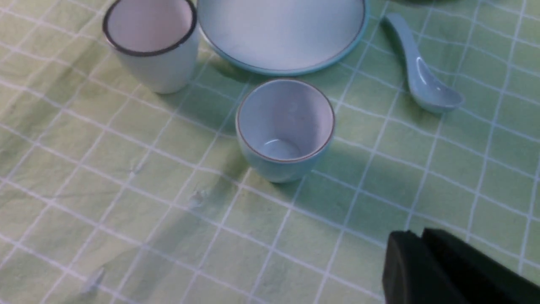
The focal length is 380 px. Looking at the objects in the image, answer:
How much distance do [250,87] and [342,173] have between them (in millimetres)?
127

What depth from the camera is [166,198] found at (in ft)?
1.087

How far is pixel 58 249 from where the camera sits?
12.20 inches

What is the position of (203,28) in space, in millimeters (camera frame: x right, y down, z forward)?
(-75, -133, 390)

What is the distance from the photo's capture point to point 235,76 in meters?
0.388

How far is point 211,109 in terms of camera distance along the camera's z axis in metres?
0.371

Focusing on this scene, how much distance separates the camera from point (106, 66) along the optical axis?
38.8 cm

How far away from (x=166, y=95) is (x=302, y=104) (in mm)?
145

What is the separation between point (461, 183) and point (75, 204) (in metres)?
0.339

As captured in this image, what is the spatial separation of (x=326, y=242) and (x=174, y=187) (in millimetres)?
139

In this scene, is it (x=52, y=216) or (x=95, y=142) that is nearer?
(x=52, y=216)

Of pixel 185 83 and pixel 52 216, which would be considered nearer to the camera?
pixel 52 216

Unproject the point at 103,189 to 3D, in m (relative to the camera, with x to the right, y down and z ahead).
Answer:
(-0.151, 0.027, 0.333)

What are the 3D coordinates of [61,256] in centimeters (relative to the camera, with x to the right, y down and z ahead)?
(-17.3, 7.8, 30.8)

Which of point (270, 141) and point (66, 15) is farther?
point (66, 15)

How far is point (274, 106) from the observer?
0.315 m

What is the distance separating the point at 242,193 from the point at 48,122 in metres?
0.196

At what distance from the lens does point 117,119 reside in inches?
14.32

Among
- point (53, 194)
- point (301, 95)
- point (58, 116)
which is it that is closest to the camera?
point (301, 95)

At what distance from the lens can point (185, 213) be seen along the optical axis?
0.326m

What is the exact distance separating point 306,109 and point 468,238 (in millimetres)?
176

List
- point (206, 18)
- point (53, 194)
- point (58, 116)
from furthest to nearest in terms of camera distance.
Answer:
point (206, 18), point (58, 116), point (53, 194)

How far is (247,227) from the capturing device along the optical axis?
32.3 cm
